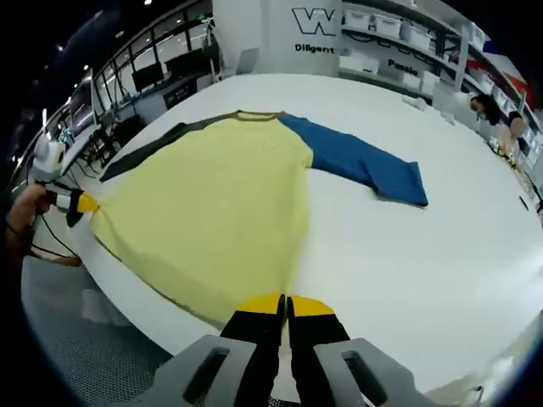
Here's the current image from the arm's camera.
**Question:** Given 520 mm, is the grey sleeve located at (x=148, y=149) nearer the camera than that?
(A) No (B) Yes
**Answer:** B

**Question:** What's the straight distance from the blue sleeve located at (x=365, y=164) over to the grey sleeve located at (x=148, y=149)?
(A) 247 mm (B) 125 mm (C) 488 mm
**Answer:** C

**Question:** How far is the spot at pixel (x=424, y=287) from where the picture was taken?
(A) 603 mm (B) 297 mm (C) 72 mm (D) 147 mm
**Answer:** D

